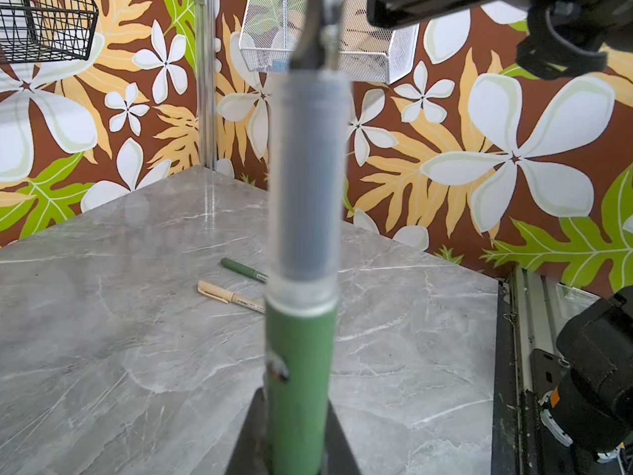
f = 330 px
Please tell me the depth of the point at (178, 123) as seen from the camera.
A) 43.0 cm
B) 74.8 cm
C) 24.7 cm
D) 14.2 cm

B

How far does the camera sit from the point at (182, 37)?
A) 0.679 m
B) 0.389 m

A

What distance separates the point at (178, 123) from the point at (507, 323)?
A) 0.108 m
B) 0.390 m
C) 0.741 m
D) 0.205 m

C

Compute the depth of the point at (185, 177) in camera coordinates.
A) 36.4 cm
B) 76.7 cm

B

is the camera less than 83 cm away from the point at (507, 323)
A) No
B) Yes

B

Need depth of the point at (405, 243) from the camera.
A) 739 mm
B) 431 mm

A

